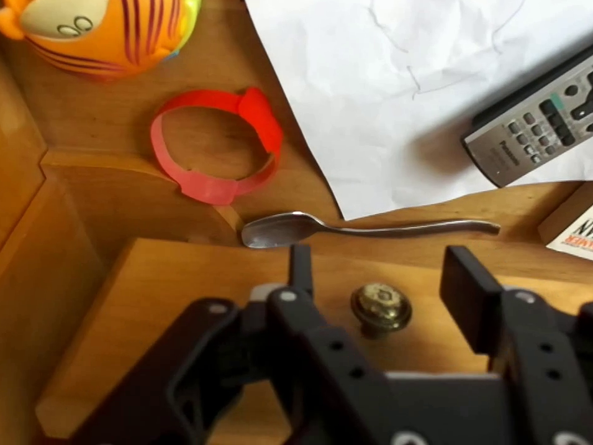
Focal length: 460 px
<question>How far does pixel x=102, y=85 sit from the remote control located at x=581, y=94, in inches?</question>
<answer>My estimate is 11 in.</answer>
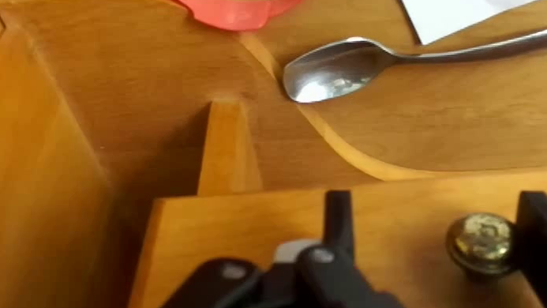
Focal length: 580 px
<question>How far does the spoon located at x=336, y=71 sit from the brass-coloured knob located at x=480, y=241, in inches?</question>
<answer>My estimate is 8 in.</answer>
